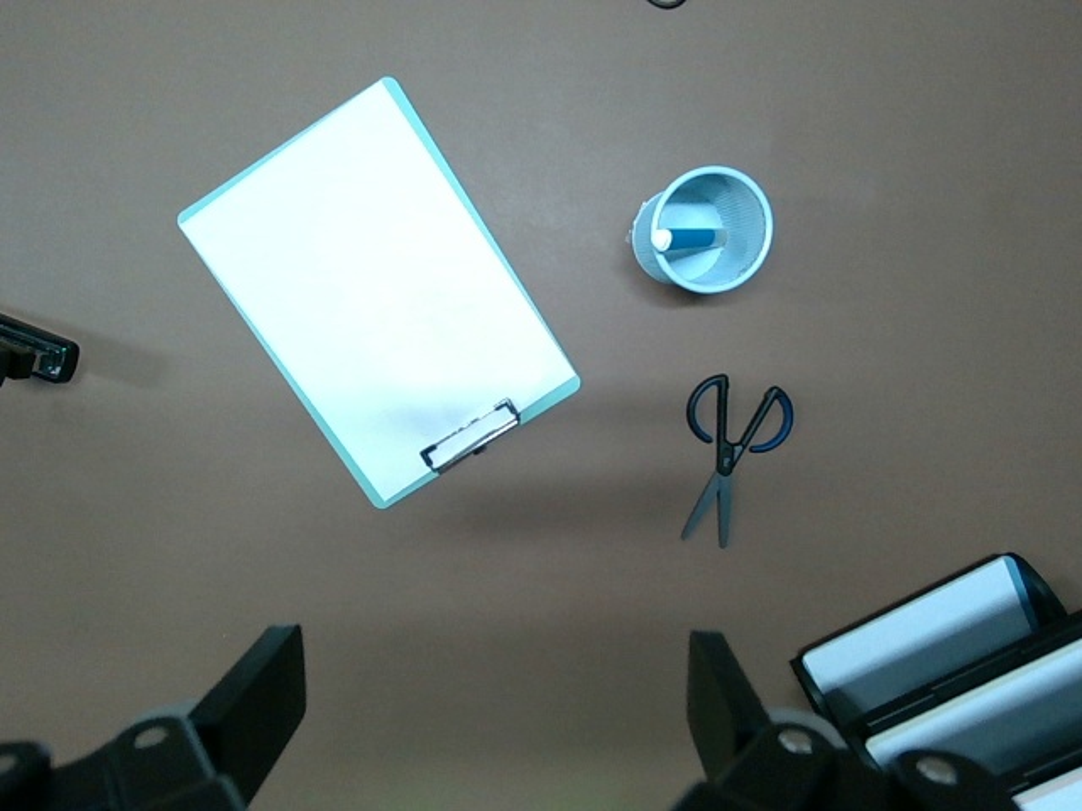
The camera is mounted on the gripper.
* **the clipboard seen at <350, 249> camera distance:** 0.562m
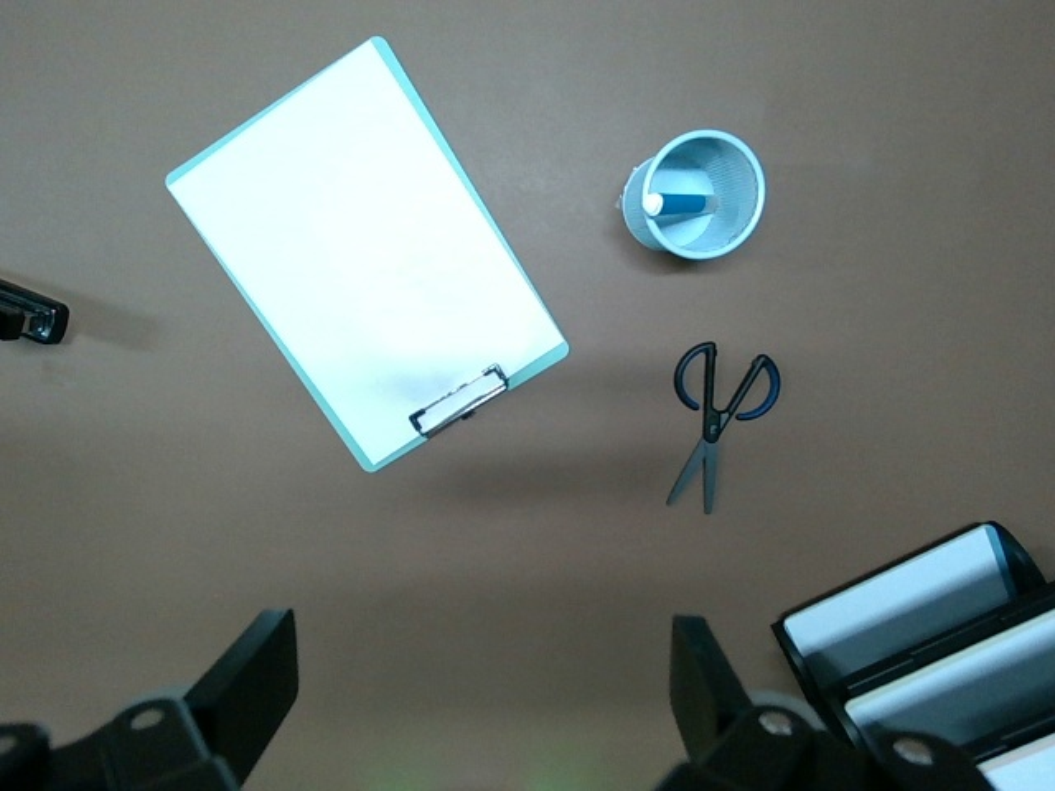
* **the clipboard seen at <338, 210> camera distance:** 0.546m
